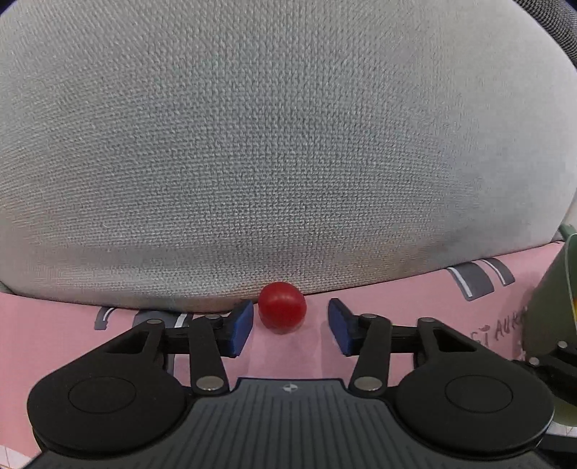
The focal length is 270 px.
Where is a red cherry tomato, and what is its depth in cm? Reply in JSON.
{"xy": [281, 302], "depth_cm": 15.7}
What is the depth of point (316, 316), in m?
0.188
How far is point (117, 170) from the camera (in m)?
0.123
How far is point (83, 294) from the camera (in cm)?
16.1
